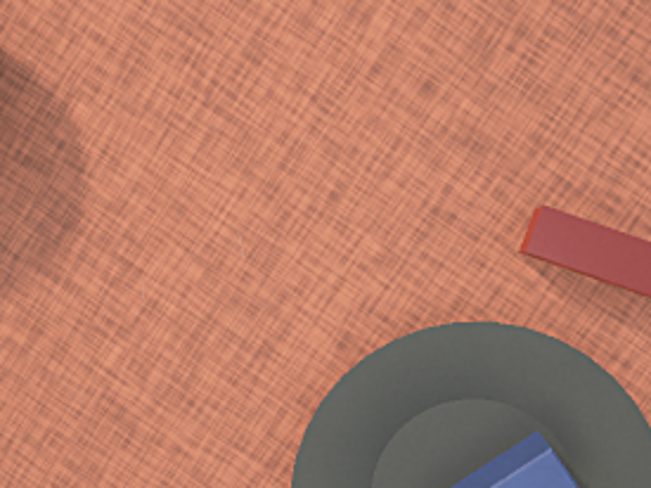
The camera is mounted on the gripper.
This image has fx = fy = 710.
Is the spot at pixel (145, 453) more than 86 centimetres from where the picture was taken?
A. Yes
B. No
B. No
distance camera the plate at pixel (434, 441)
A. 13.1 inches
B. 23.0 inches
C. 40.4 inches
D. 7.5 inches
A. 13.1 inches
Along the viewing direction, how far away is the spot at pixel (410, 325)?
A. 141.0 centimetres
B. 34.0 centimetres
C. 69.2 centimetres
B. 34.0 centimetres
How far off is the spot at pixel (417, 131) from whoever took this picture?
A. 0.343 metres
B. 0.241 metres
A. 0.343 metres
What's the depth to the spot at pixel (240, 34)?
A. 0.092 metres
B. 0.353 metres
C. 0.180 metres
B. 0.353 metres
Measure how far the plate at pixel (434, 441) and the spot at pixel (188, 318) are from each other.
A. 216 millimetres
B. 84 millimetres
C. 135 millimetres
C. 135 millimetres
